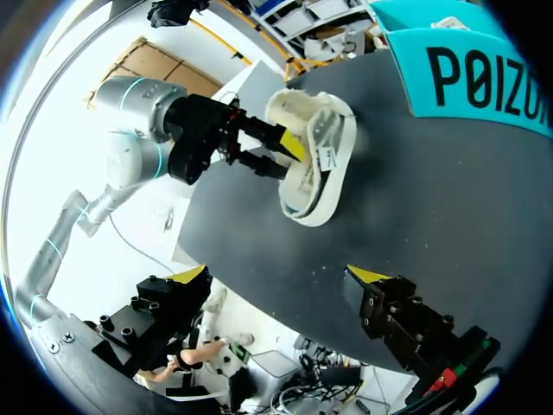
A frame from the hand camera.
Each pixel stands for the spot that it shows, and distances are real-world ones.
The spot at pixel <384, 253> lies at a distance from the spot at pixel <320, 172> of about 14 centimetres.
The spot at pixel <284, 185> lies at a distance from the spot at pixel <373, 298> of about 23 centimetres.
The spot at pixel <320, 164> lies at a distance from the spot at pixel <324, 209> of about 6 centimetres.
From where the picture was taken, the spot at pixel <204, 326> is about 151 centimetres away.
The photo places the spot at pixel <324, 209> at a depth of 25 centimetres.
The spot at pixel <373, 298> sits 7 centimetres from the camera.
